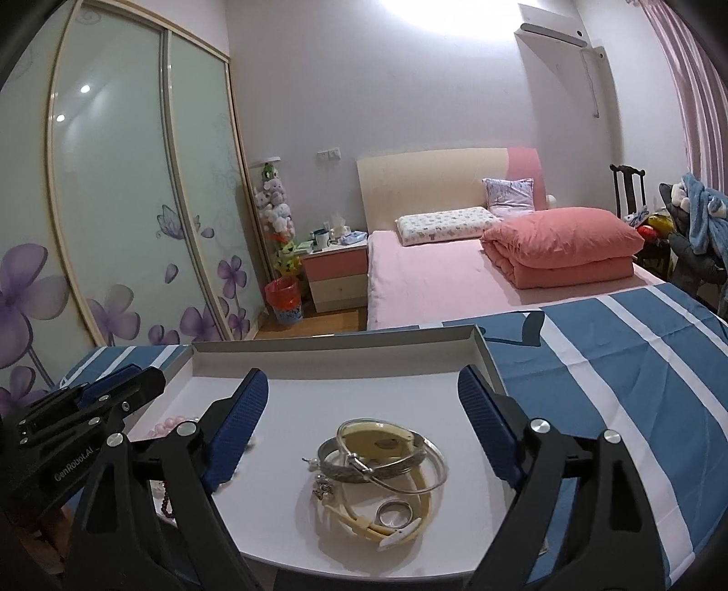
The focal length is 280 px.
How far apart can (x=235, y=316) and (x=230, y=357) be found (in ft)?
5.080

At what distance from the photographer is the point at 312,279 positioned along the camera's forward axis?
193.5 centimetres

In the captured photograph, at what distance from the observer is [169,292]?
3.703 feet

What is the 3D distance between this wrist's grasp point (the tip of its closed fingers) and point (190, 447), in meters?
0.086

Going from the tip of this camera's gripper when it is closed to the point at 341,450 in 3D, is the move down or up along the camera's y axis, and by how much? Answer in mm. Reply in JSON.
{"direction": "down", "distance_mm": 55}

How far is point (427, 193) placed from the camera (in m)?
1.918

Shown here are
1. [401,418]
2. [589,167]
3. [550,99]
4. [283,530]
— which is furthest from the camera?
[589,167]

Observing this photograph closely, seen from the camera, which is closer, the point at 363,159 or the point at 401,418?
the point at 401,418

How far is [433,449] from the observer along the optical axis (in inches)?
6.52

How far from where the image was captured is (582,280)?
0.874m

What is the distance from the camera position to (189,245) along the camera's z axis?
51.43 inches

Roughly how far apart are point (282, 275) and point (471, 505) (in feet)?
6.761

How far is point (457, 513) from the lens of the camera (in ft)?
0.397

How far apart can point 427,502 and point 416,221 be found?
5.809 feet

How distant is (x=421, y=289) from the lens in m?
1.114

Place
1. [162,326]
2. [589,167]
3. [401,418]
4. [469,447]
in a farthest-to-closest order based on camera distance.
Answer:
1. [589,167]
2. [162,326]
3. [401,418]
4. [469,447]

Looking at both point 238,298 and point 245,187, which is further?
point 245,187

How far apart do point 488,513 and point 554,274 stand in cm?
103.9

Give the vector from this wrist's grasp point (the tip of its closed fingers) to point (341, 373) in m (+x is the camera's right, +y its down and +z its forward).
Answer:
(-0.022, 0.038, 0.134)

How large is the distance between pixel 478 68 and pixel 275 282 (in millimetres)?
2340

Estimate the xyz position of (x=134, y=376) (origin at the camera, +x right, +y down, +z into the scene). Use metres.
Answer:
(-0.131, 0.047, 0.115)

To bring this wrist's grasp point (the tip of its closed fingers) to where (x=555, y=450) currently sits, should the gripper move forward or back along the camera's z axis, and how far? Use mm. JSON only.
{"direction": "back", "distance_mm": 75}

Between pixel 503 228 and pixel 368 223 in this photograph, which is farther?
pixel 368 223

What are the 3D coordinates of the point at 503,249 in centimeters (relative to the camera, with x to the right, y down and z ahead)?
(62.4, -20.2, 113.6)

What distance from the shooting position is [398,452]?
149mm

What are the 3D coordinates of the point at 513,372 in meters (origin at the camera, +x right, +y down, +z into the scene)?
(0.135, 0.070, 0.221)

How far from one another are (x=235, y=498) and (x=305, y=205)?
6.964 ft
